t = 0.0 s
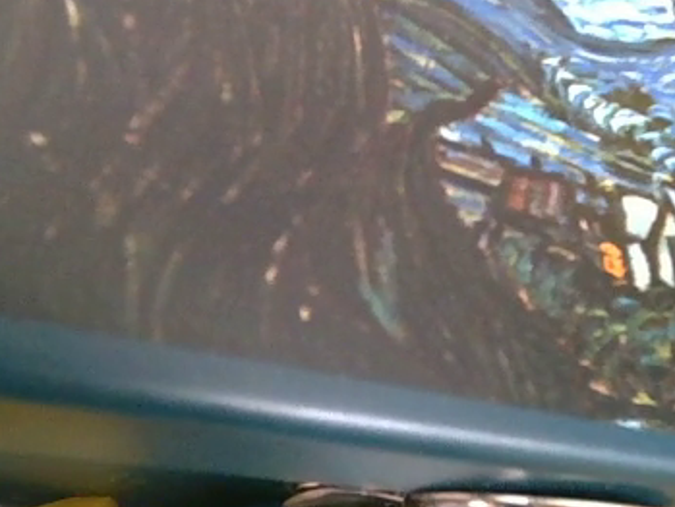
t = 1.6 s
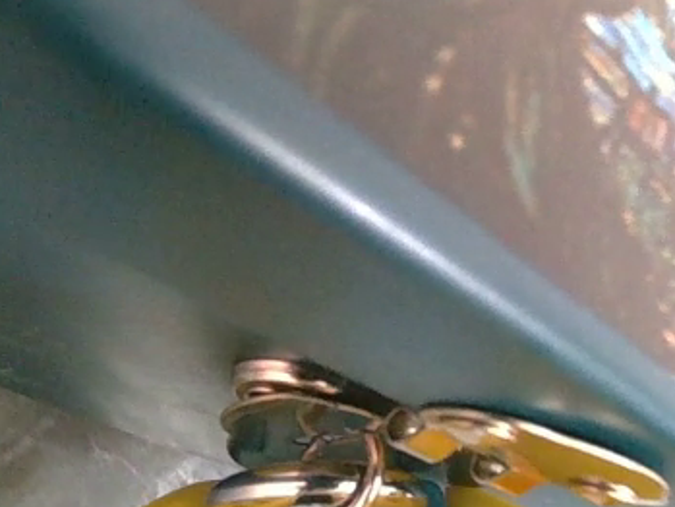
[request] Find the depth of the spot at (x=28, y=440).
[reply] About 4.0 inches
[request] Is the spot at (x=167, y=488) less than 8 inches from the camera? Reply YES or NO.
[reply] YES
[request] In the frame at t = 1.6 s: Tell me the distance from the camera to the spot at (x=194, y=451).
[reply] About 4.1 inches
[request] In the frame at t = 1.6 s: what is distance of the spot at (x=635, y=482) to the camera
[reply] About 2.7 inches
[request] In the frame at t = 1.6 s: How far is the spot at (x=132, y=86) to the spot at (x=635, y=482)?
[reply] About 2.2 inches
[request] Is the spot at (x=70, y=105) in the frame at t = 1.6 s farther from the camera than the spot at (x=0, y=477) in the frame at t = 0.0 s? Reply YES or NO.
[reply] NO
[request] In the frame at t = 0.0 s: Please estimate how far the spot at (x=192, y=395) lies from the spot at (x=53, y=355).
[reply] About 0.3 inches
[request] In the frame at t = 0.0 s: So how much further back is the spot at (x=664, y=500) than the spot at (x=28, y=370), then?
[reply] About 1.0 inches
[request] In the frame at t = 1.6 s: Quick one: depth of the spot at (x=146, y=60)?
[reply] About 1.5 inches
